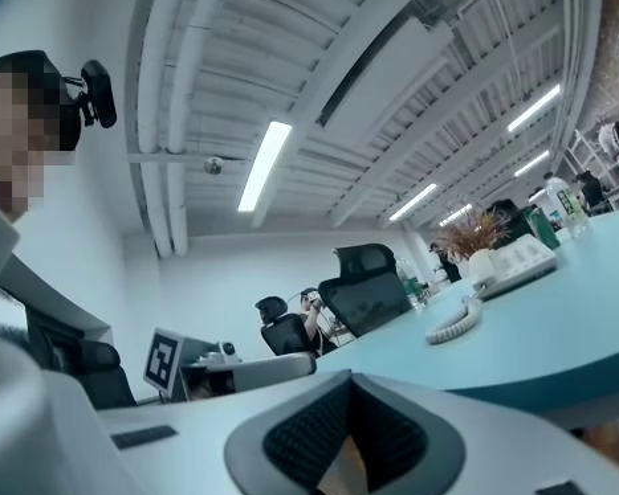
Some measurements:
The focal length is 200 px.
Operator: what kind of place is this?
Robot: an open office
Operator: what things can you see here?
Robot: there's a white corded phone, a dried reddish plant, some bottles, black office chairs, a black and white square marker, ceiling lights, pipes and a few people.
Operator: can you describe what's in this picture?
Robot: it's a tilted wide-angle view of an office with a light blue-topped desk, black chairs, a few people, and long lights on a white ceiling.
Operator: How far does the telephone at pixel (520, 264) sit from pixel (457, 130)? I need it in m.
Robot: Around 3.90 metres.
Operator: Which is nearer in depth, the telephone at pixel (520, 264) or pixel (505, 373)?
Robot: Pixel (505, 373).
